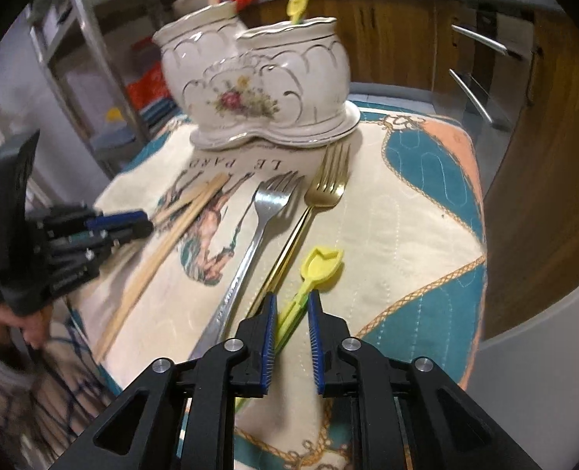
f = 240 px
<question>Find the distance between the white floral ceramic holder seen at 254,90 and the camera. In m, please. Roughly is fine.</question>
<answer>0.16 m</answer>
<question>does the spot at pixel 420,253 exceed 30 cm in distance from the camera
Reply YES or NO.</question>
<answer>NO</answer>
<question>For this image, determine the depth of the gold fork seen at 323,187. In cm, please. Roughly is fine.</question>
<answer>18 cm</answer>
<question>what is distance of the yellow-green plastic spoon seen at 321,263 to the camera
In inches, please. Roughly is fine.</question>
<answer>5 in</answer>
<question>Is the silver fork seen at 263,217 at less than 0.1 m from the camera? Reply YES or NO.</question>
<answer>NO</answer>
